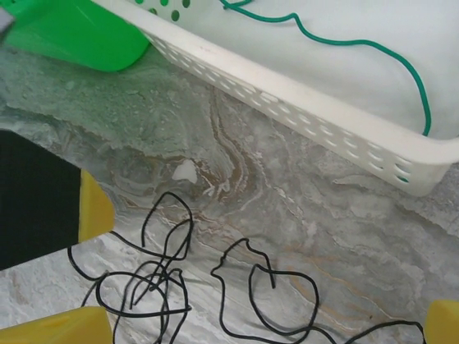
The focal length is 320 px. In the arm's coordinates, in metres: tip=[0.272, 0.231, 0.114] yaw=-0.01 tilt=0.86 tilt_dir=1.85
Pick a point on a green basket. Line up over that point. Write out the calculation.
Green basket: pixel (70, 30)
Spot straight below the gripper: (322, 319)
Error right in the image ~ -0.146 m
Error up in the image ~ 0.189 m
Image right, in the arm's axes = (cos(yaw), sin(yaw)) = (cos(-0.01), sin(-0.01)) = (1.000, -0.010)
Image up, in the arm's axes = (-sin(yaw), cos(yaw)) = (0.010, 1.000)
Move = error right * image right + error up * image up = -0.146 * (1.000, -0.010) + 0.189 * (0.010, 1.000) = (-0.144, 0.190) m
Target = tip + move = (0.272, 0.231) + (-0.144, 0.190) = (0.128, 0.421) m
Length of the move = sqrt((-0.144)**2 + 0.190**2) = 0.238 m
Lined up to begin with (within 0.02 m)? 0.238 >= 0.02, so no
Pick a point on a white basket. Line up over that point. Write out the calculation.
White basket: pixel (256, 75)
Spot straight below the gripper: (322, 319)
Error right in the image ~ -0.007 m
Error up in the image ~ 0.100 m
Image right, in the arm's axes = (cos(yaw), sin(yaw)) = (cos(-0.01), sin(-0.01)) = (1.000, -0.010)
Image up, in the arm's axes = (-sin(yaw), cos(yaw)) = (0.010, 1.000)
Move = error right * image right + error up * image up = -0.007 * (1.000, -0.010) + 0.100 * (0.010, 1.000) = (-0.006, 0.100) m
Target = tip + move = (0.272, 0.231) + (-0.006, 0.100) = (0.266, 0.331) m
Length of the move = sqrt((-0.006)**2 + 0.100**2) = 0.100 m
Lined up to begin with (within 0.02 m)? 0.100 >= 0.02, so no
